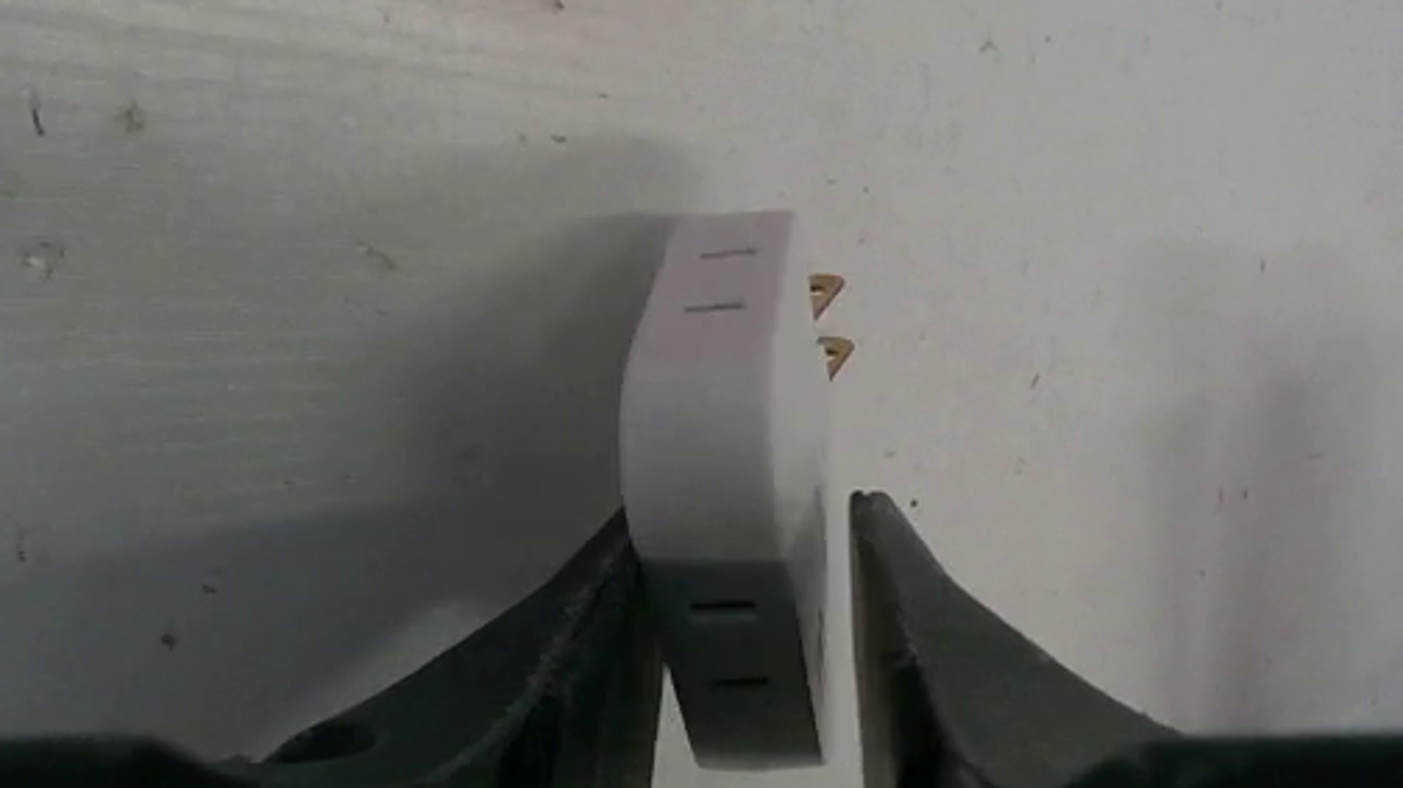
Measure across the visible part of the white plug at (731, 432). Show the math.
True size ≈ 6.8 cm
Endpoints: (709, 764), (747, 214)
Apparent size = √((747 - 709)² + (764 - 214)²) = 551 px
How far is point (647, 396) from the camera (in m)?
0.11
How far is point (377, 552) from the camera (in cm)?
13.9
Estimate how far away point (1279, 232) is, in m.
0.30
